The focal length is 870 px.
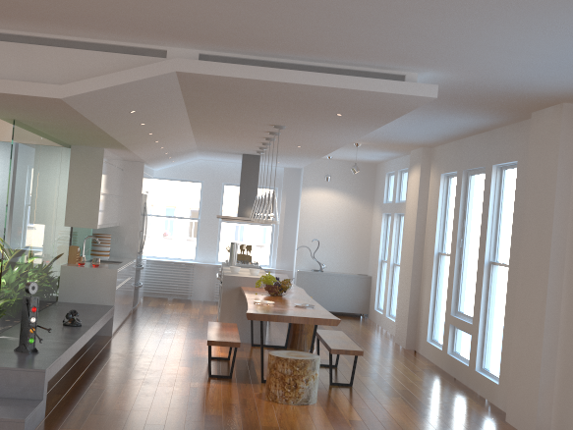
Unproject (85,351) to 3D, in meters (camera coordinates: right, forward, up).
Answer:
(-2.14, 9.37, -1.47)

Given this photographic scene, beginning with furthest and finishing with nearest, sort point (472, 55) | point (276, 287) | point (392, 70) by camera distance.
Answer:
point (276, 287) > point (392, 70) > point (472, 55)

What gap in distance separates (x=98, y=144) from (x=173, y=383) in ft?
10.9

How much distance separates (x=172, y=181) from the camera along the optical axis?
15871 millimetres

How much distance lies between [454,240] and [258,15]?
5864 mm

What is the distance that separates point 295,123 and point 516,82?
270 cm

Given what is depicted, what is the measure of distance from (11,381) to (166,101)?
252 centimetres

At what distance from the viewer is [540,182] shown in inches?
284

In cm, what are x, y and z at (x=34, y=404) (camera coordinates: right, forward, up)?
(-176, 614, -133)

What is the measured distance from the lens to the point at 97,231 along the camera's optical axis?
1307cm

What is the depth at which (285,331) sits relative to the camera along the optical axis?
1242cm

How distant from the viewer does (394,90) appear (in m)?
6.00

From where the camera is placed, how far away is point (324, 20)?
15.7 feet

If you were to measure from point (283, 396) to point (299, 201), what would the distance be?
328 inches

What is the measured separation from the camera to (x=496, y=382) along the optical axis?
326 inches

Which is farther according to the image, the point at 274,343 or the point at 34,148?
the point at 274,343

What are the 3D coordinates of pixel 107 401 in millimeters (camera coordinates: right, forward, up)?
(-1452, 7115, -1514)

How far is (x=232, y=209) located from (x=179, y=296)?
185cm

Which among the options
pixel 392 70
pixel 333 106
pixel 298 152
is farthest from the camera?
pixel 298 152

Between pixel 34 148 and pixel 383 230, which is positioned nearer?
pixel 34 148

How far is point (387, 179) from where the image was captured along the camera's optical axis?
14.6 metres

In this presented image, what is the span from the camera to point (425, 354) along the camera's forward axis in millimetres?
11001
